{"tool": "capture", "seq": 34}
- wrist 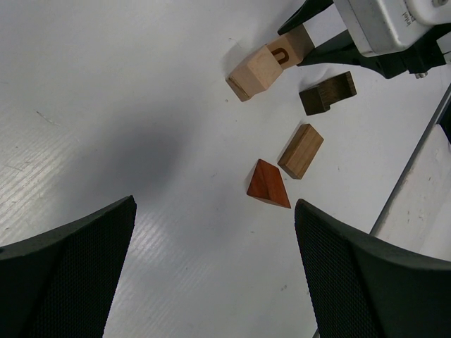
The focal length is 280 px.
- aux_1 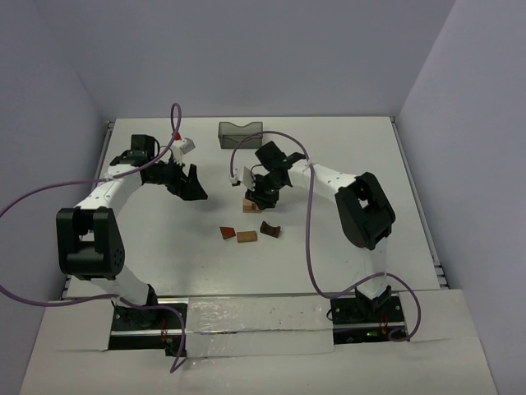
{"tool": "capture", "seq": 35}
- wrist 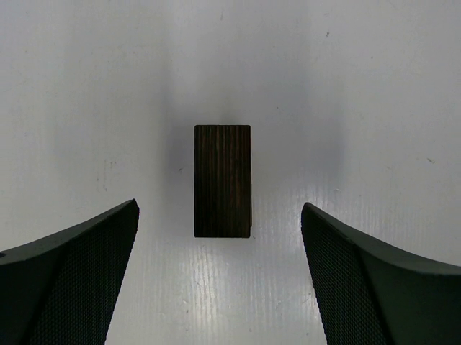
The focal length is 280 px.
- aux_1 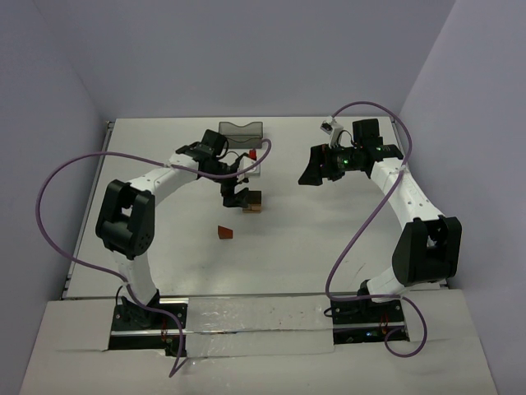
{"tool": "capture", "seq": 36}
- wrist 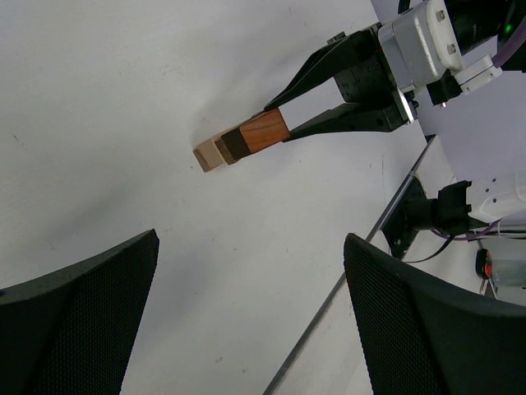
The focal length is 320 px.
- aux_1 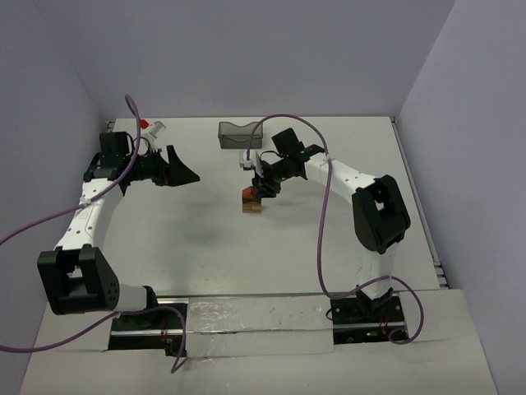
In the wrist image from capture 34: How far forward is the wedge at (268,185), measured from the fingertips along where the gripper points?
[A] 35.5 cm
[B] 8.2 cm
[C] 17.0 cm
B
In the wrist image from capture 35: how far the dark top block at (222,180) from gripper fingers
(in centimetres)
1.5 cm
